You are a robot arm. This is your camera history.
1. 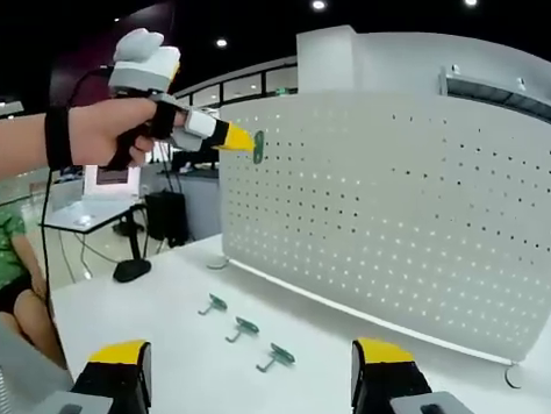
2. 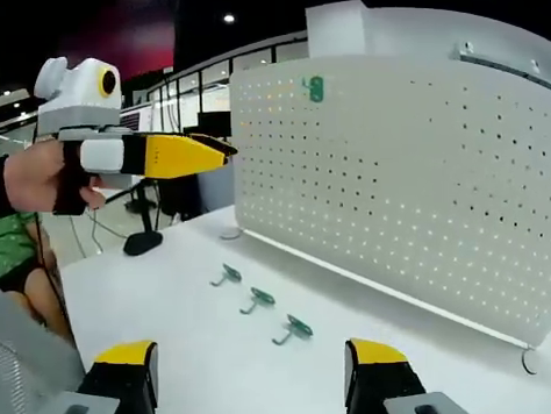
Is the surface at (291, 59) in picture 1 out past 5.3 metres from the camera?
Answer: no
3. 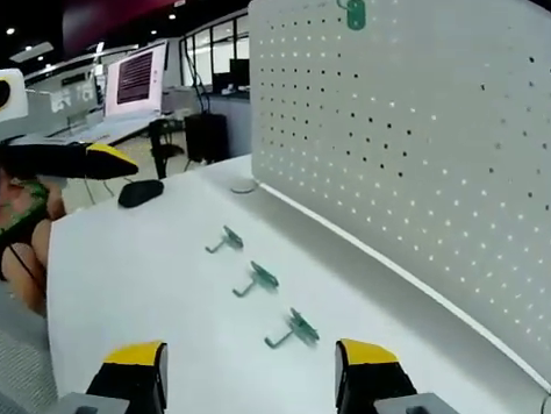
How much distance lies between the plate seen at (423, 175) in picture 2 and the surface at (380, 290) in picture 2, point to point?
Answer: Around 0.20 metres.
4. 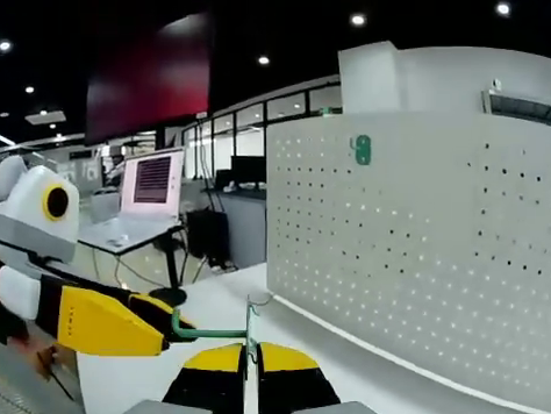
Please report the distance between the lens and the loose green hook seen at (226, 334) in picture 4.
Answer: About 0.11 metres from the camera.
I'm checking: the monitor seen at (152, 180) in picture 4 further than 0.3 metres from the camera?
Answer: yes
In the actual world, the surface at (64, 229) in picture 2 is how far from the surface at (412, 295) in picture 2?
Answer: About 3.53 metres apart.
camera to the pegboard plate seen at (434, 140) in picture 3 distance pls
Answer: Roughly 0.22 metres.
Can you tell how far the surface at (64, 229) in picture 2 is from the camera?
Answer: Looks like 2.30 metres.
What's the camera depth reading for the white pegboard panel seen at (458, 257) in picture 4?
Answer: Approximately 0.24 metres.
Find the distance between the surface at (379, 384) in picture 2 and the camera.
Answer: 0.06 metres.
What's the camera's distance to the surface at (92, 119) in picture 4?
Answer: Somewhere near 0.69 metres.
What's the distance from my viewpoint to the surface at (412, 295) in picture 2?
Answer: It's about 0.34 metres away.
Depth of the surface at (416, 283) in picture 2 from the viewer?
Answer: Close to 0.33 metres.
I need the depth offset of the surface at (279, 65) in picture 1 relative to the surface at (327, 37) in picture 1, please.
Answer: The gap is 1.25 metres.
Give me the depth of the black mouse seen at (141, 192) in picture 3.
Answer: The camera is 0.42 metres from the black mouse seen at (141, 192) in picture 3.
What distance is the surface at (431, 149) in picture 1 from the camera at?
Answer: I'd say 0.28 metres.
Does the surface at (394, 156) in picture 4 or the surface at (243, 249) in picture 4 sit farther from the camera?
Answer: The surface at (243, 249) in picture 4 sits farther back.
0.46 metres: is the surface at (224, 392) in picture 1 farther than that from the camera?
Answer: no
